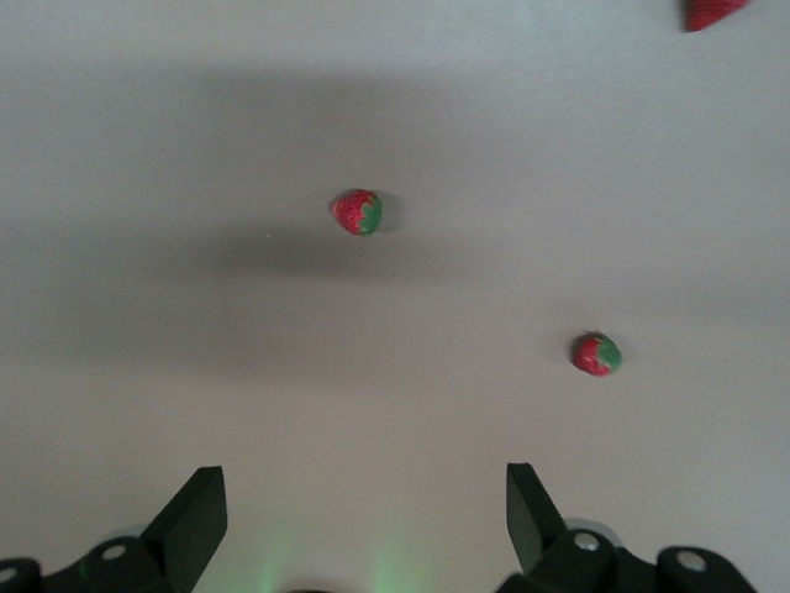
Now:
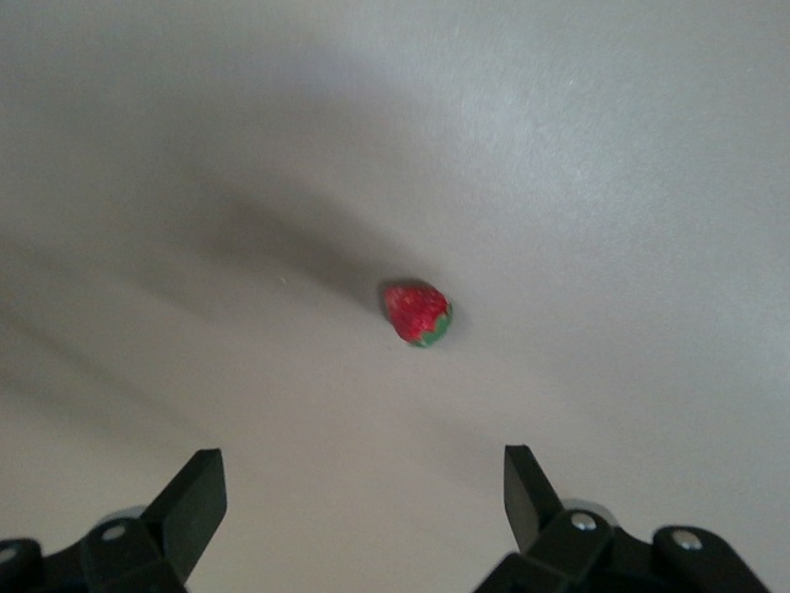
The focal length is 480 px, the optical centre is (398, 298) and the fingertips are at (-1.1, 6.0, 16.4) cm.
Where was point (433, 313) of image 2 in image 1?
[358, 205]
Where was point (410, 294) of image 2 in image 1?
[342, 201]
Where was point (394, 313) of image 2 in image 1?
[339, 219]
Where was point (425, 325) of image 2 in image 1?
[357, 216]
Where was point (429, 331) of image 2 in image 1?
[362, 219]
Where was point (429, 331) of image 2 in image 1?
[362, 219]
